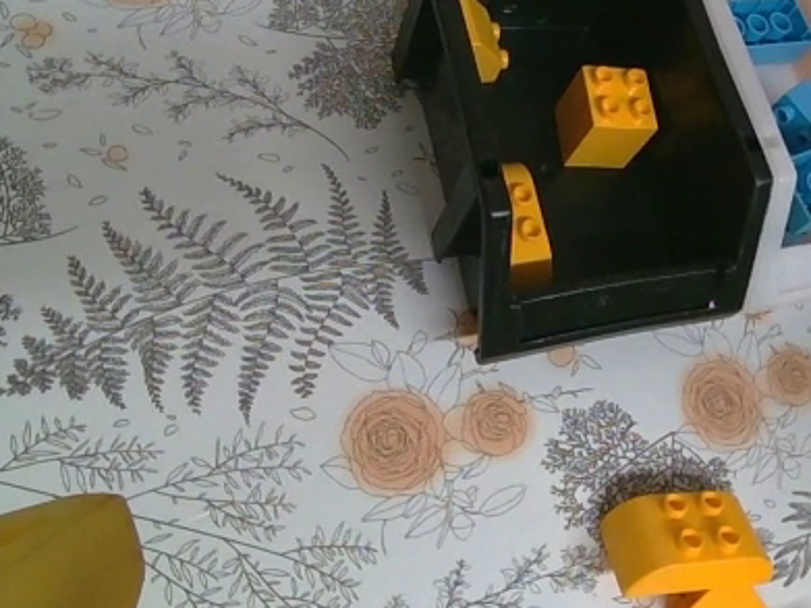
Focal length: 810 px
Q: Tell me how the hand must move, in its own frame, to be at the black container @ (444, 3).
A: left by 32 millimeters, then up by 16 millimeters, then forward by 243 millimeters
